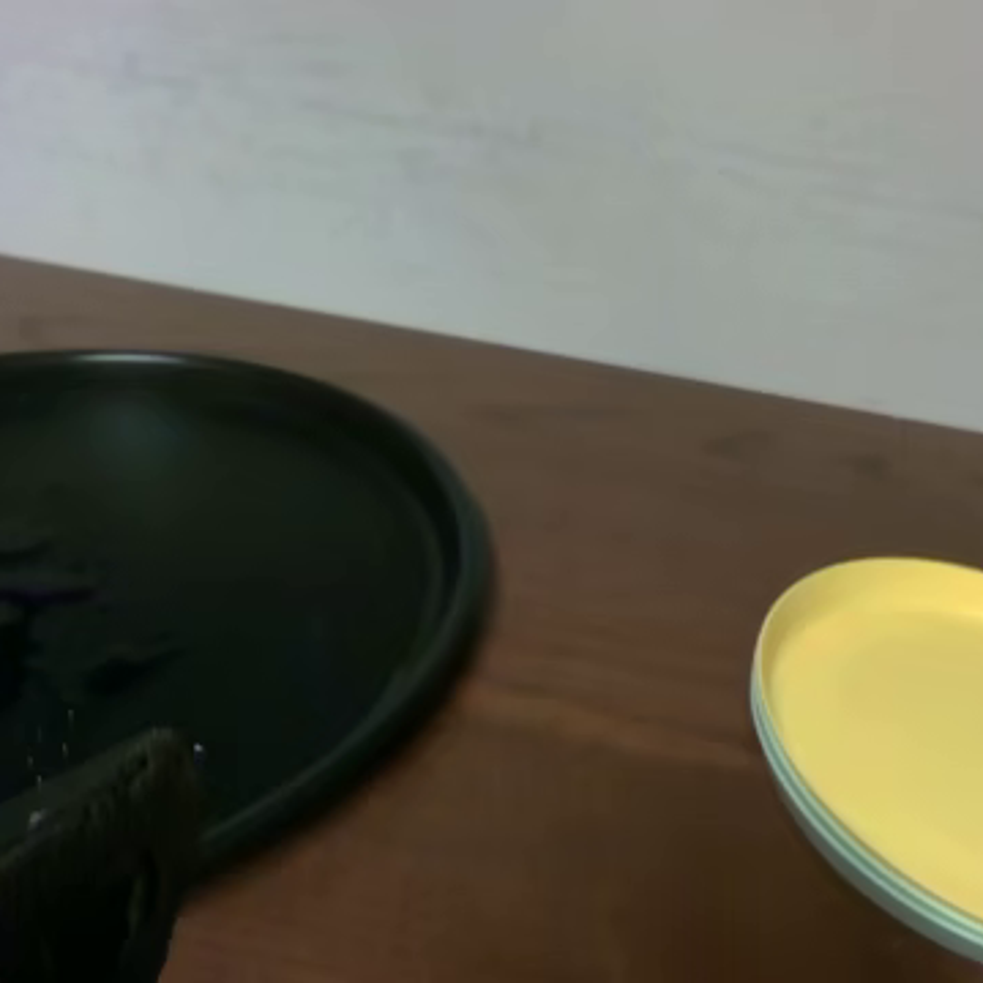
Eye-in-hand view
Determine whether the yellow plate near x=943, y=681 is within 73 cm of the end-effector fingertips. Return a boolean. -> true
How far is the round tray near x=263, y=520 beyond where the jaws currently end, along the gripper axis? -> roughly 0.300 m
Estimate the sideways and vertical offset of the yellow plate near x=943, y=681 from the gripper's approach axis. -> 0.131 m to the right, 0.153 m down
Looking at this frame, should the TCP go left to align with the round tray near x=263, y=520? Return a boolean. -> true
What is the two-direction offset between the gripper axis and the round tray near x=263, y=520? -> 0.172 m to the left, 0.116 m down
